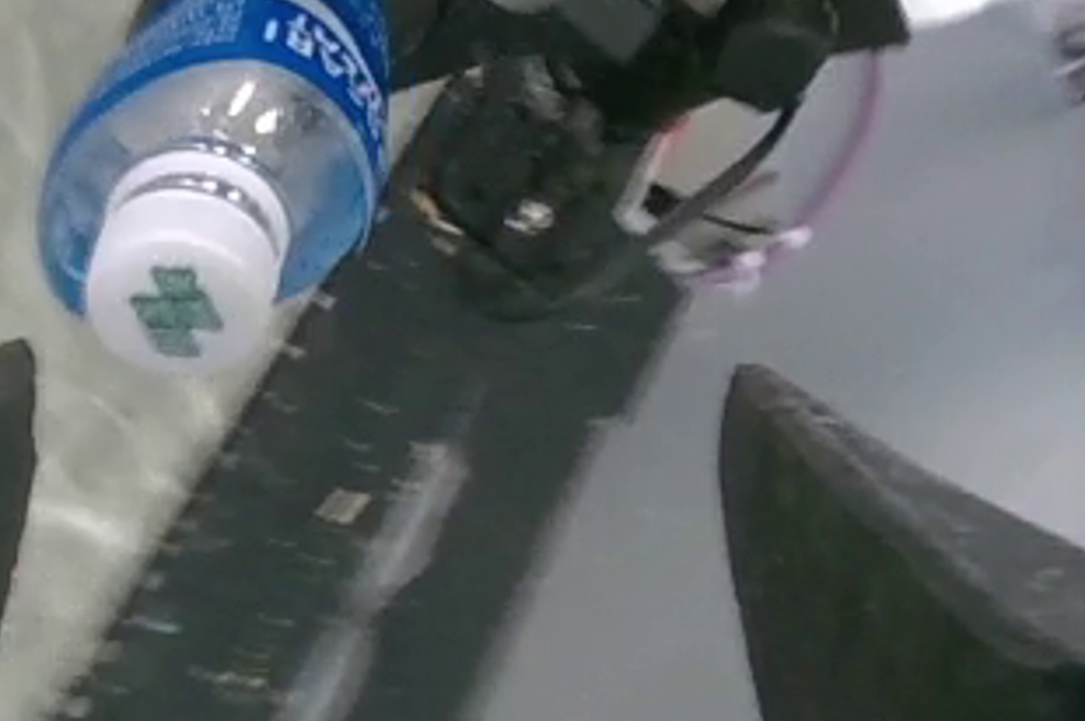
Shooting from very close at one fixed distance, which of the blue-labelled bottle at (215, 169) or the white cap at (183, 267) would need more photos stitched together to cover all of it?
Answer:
The blue-labelled bottle.
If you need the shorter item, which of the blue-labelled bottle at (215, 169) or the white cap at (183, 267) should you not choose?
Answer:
The blue-labelled bottle.
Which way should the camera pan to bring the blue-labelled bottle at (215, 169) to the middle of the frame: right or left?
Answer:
Left.
